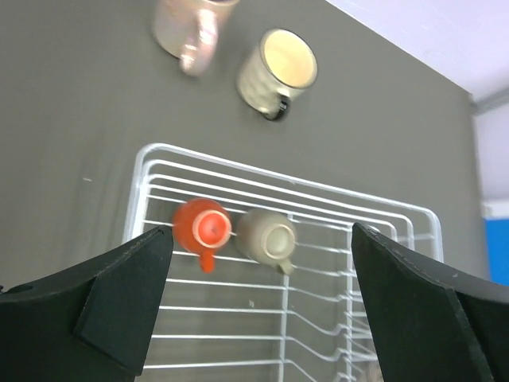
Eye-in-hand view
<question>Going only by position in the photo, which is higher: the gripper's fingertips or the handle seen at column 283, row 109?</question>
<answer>the handle seen at column 283, row 109</answer>
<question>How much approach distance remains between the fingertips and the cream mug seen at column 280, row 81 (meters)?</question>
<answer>about 0.285 m</answer>
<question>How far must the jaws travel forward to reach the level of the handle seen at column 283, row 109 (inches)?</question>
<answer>about 10.5 in</answer>
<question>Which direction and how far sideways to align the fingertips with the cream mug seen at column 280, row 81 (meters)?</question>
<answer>0.024 m right</answer>
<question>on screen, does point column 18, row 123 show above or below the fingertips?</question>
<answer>above</answer>
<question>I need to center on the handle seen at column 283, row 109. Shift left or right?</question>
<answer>right</answer>
